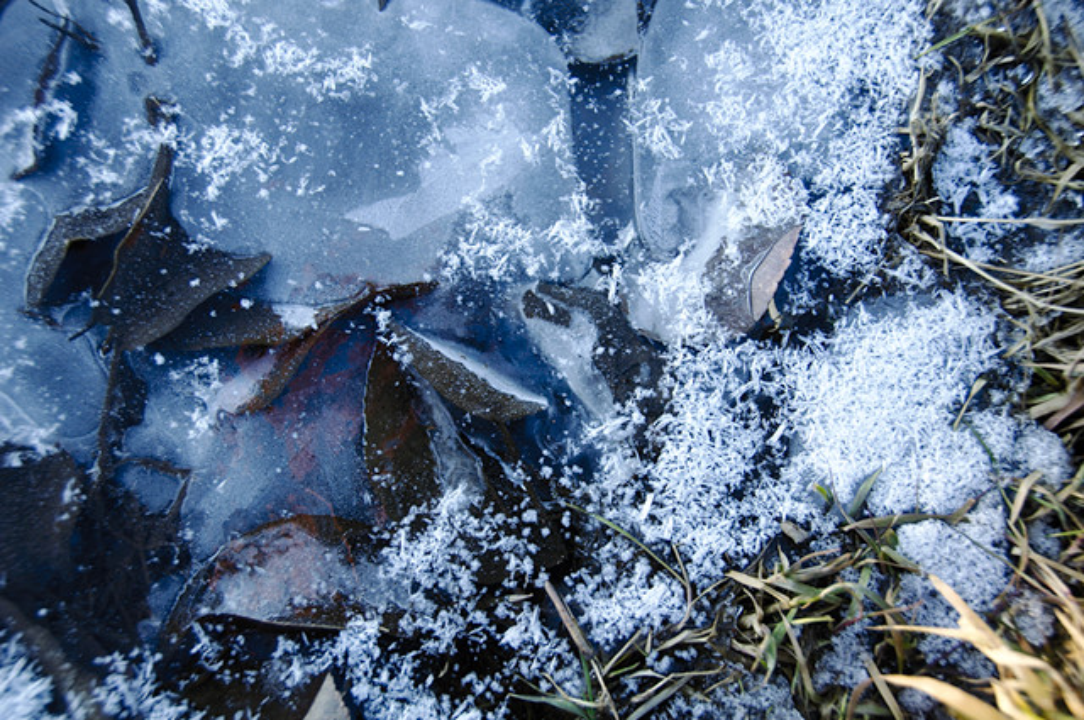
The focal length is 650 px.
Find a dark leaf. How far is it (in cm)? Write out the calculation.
Pixel: (271, 334)
Opposite edges: (163, 344), (431, 287)
Apparent size = sqrt((431 - 163)^2 + (344 - 287)^2) = 274 px
True size: about 8.0 cm
Distance = focal length * true size / apparent size = 650 * 8.0 / 274 = 19.0 cm
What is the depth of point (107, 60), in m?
0.192
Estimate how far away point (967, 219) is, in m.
0.190
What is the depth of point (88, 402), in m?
0.190
